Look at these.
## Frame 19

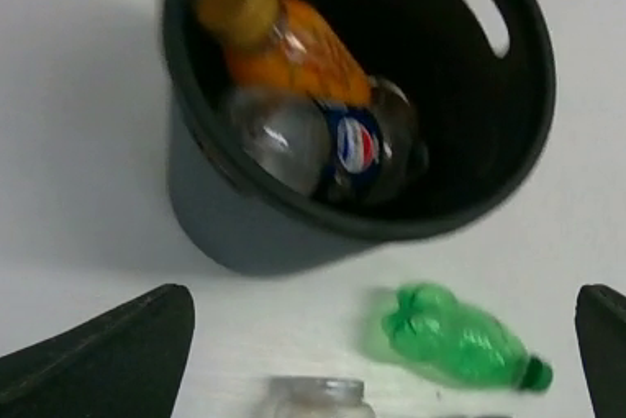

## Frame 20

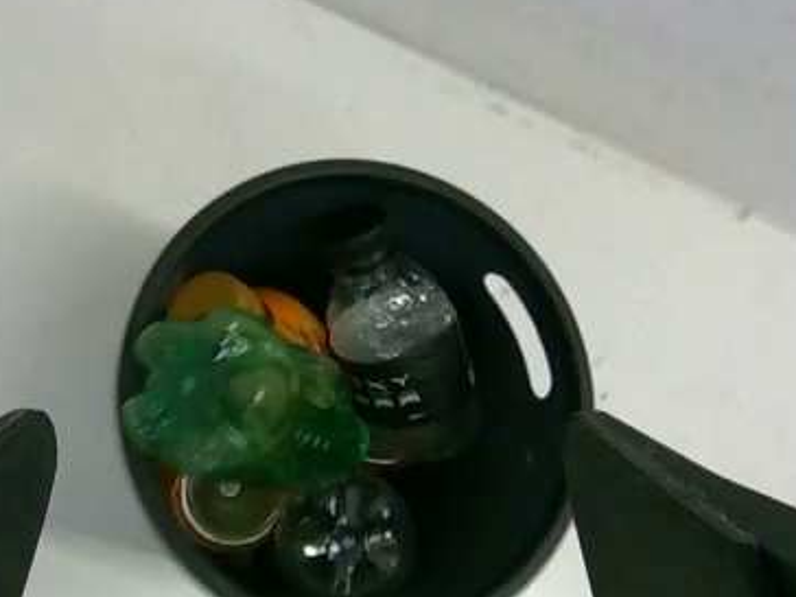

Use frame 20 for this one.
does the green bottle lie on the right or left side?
Left
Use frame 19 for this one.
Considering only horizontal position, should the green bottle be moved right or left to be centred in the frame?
Left
